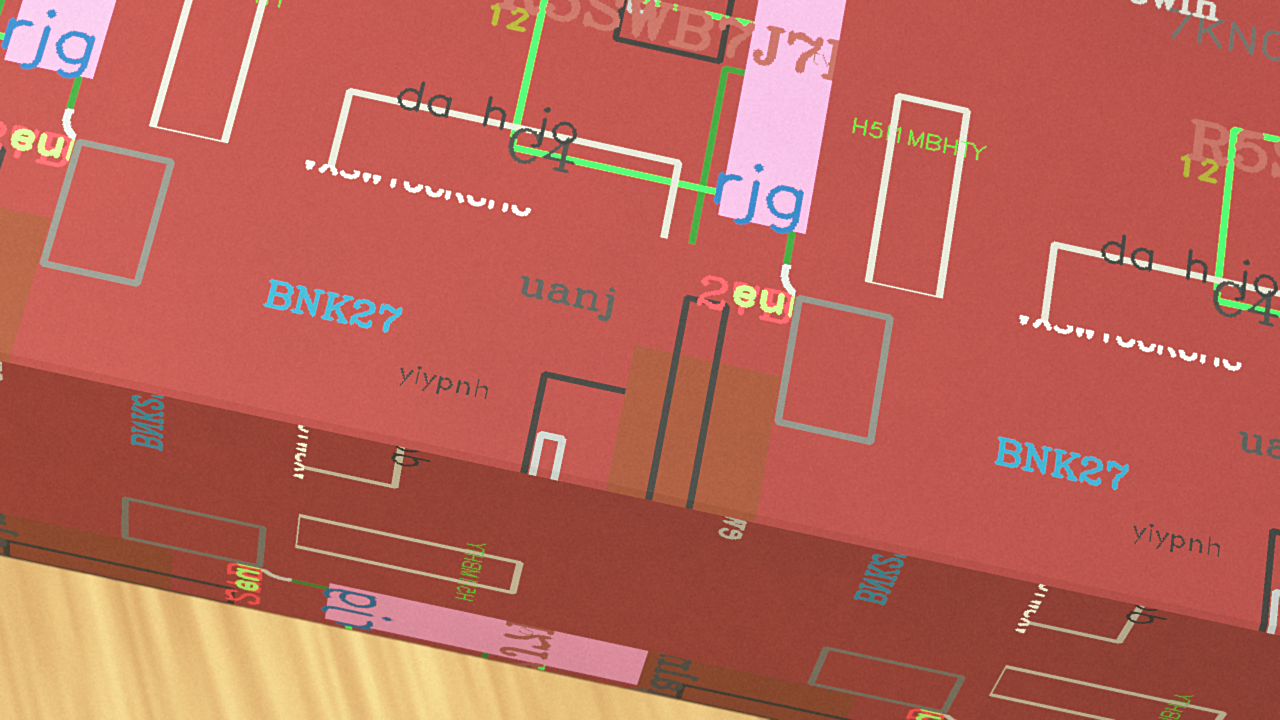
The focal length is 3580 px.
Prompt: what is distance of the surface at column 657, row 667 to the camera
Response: ~498 millimetres

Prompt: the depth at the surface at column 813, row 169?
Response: ~480 millimetres

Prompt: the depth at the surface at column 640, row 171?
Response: ~477 millimetres

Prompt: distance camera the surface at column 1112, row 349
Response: ~473 millimetres

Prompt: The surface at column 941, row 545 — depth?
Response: ~456 millimetres

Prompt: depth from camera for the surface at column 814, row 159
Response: ~481 millimetres

